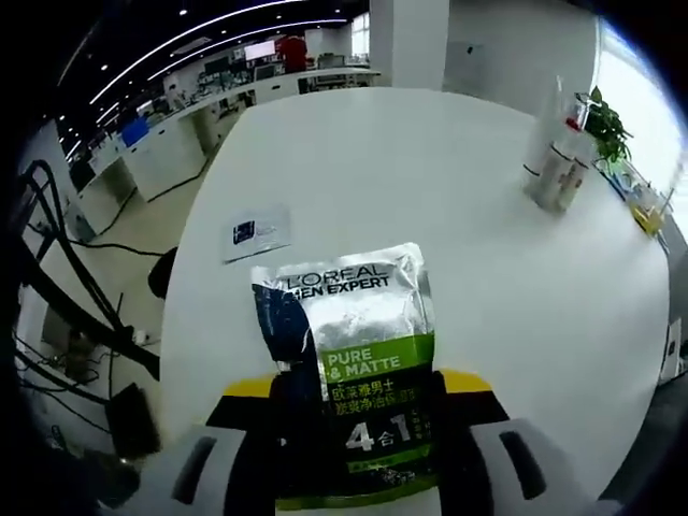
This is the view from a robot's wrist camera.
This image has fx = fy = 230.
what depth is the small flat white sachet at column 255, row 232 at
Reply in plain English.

It's about 191 mm away.

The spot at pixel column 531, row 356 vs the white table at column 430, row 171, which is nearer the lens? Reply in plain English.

It's the spot at pixel column 531, row 356.

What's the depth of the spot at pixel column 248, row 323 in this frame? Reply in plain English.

Roughly 141 mm.

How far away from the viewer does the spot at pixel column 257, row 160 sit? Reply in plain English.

The depth is 286 mm.

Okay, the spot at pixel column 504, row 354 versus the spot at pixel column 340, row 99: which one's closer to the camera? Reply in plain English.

The spot at pixel column 504, row 354, I think.

